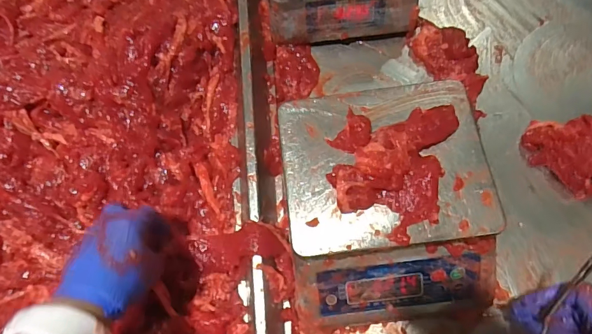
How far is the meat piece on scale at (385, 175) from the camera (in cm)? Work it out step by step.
Endpoints: (408, 115), (408, 243)
Real size ≈ 13.5 cm
Size in the image = 243 - 115 = 128 px
Focal length ≈ 390 px
Distance = focal length * real size / size in the image = 390 * 13.5 / 128 = 41.1 cm
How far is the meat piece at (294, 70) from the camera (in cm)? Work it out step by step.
Endpoints: (296, 45), (296, 99)
Real size ≈ 8.5 cm
Size in the image = 99 - 45 = 54 px
Distance = focal length * real size / size in the image = 390 * 8.5 / 54 = 61.4 cm
